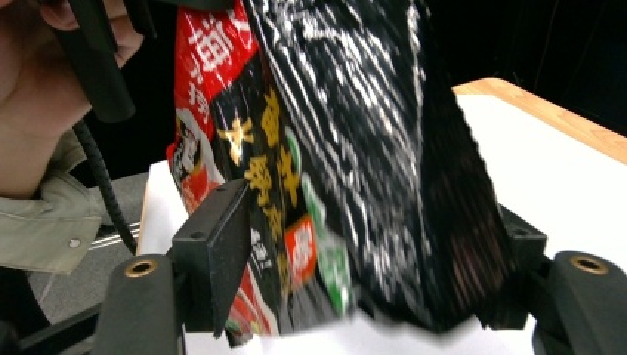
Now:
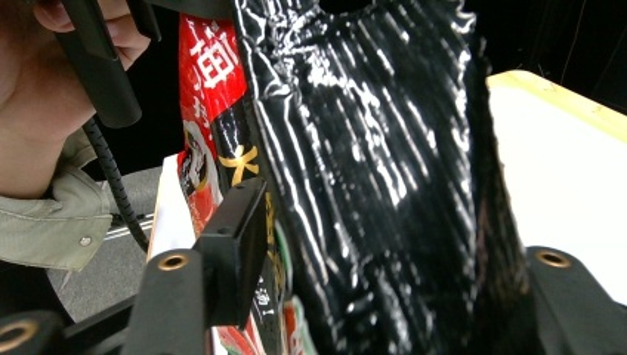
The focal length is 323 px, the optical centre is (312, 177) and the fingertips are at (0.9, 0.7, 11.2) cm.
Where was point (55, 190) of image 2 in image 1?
[44, 192]
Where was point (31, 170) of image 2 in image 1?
[26, 168]
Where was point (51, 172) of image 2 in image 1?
[42, 171]
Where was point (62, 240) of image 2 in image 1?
[52, 241]
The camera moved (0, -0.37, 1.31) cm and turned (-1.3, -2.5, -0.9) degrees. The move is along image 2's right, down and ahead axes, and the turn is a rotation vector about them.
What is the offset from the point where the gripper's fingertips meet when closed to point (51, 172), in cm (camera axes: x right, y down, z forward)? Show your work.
Match in image 1: (42, 171)
Lens distortion: small
Corrected for the turn = (42, 171) rotated by (1.3, 2.5, 0.9) degrees = (65, 160)
Parallax in x = 65 - 51 = 14 px
Pixels from centre = 65 - 312 = -247 px
Depth = (focal length * move right - pixels from centre * move ahead) / parallax = (323 * 0 - (-247) * 1.31) / 14 = (0 - (-323.57)) / 14 = 323.57 / 14 = 23.1 cm
Right of the camera ~ -19.0 cm
Down from the camera ~ -0.4 cm
Offset = (right, down, depth) - fingertips = (-19.0, -0.4, 23.1) - (0.9, 0.7, 11.2) = (-19.9, -1.1, 11.9) cm
Between the fingers? no
